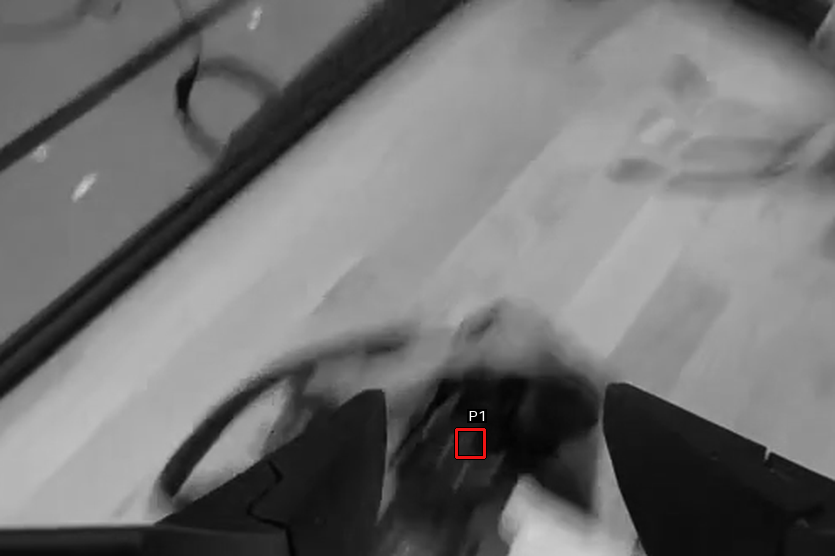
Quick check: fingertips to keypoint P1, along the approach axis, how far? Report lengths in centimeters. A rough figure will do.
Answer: roughly 13 cm
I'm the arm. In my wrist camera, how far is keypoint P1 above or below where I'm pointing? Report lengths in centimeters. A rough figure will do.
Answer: down by 10 cm
